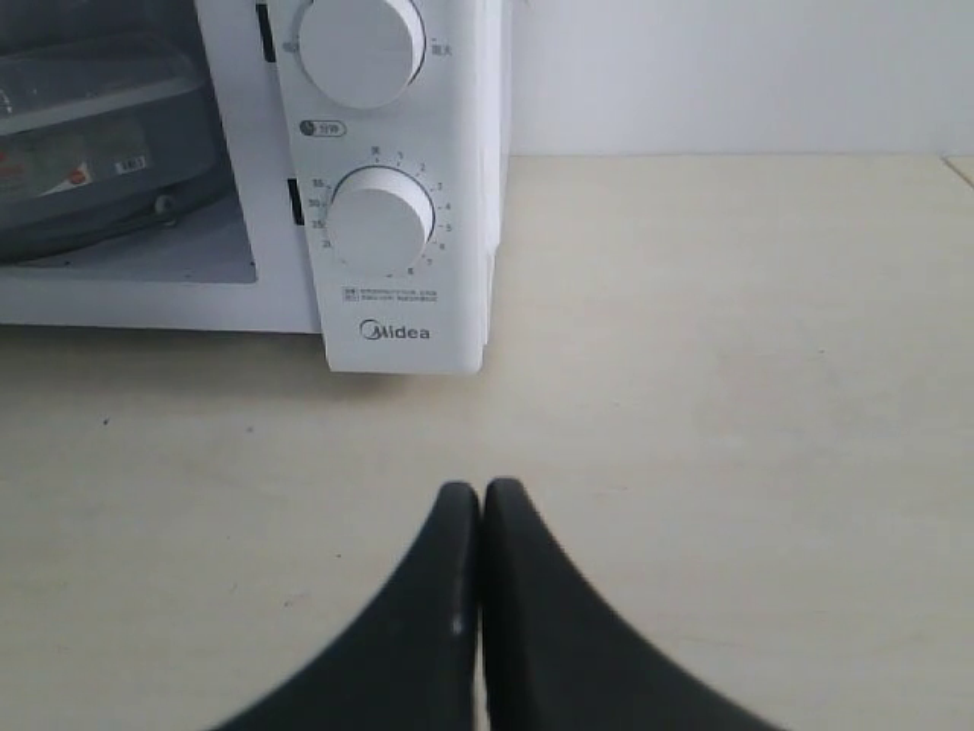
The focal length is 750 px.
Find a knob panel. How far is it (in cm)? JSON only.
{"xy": [381, 223], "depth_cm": 31.9}
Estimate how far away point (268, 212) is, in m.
0.372
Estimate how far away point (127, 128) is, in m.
0.436
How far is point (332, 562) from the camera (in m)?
0.316
